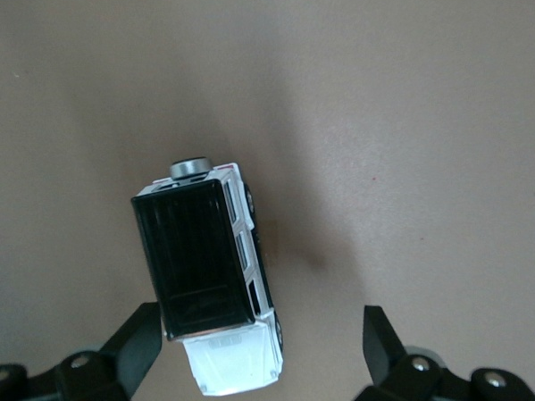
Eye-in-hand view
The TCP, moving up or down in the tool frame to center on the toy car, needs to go 5.0 centimetres up.
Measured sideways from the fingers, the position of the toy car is 3.0 centimetres left.
